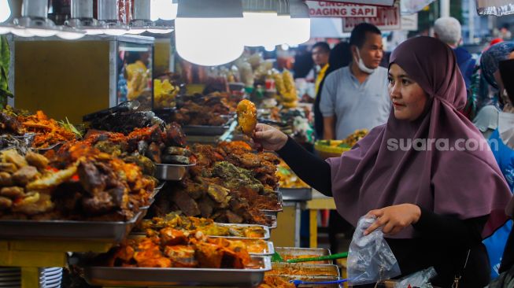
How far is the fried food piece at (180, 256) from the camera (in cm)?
253.9
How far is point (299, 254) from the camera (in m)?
4.36
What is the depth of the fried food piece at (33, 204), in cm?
221.7
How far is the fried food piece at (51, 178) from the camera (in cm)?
227.5
